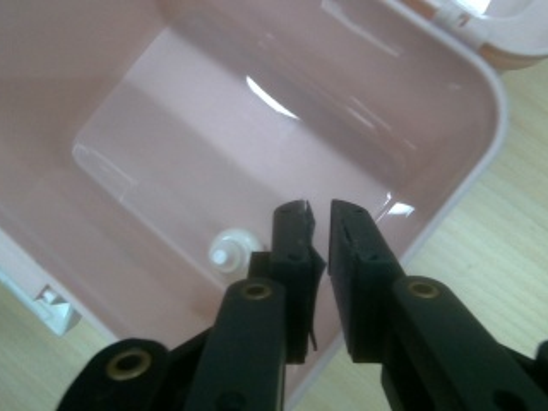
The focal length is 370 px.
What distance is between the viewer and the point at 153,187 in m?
0.263

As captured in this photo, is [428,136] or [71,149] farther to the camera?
[71,149]

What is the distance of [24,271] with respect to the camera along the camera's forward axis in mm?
135

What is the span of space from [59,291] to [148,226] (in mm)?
127

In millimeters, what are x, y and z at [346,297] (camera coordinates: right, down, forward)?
(16, 20, 79)

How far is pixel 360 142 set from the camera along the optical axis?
9.85 inches

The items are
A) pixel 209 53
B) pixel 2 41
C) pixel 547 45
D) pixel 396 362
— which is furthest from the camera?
pixel 209 53

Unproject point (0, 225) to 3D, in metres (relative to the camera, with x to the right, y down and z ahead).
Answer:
(-0.101, 0.007, 0.140)

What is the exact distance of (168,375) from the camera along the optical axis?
57 millimetres

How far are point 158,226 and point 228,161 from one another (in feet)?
0.218

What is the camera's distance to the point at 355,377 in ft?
0.799

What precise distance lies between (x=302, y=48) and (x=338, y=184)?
0.088 m

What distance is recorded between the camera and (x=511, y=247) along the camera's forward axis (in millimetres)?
239

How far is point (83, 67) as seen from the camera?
24.1cm

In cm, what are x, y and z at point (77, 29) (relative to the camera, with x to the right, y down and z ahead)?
(-11.6, -10.4, 22.1)

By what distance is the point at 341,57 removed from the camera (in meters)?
0.194

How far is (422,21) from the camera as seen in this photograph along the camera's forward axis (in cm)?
12.7

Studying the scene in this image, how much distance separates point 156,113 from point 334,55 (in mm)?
135

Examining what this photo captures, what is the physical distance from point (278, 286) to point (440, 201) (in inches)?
3.34

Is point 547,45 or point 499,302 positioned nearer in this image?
point 547,45

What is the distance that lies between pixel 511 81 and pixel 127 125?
10.50 inches

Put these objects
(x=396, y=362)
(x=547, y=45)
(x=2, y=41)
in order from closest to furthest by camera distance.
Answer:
(x=396, y=362)
(x=547, y=45)
(x=2, y=41)

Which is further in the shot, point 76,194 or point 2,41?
point 76,194
